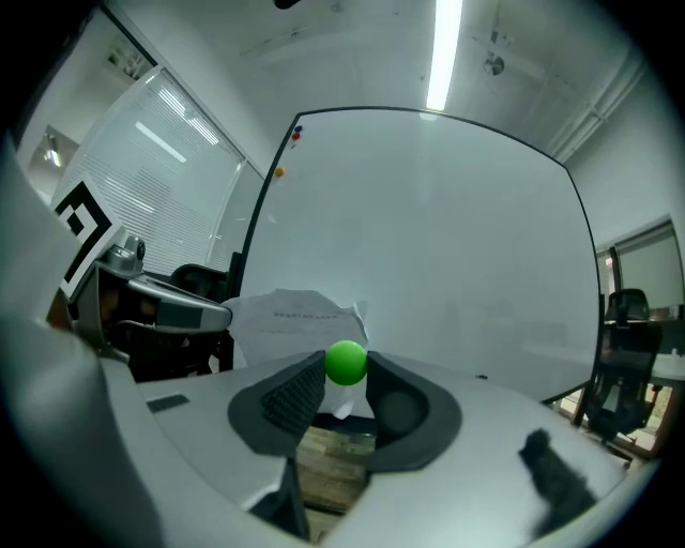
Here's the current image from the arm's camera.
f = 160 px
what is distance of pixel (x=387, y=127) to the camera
37.8 cm
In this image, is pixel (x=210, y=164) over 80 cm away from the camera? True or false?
true
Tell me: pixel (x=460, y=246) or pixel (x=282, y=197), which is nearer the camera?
pixel (x=460, y=246)
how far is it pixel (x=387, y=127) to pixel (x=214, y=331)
60.7 cm
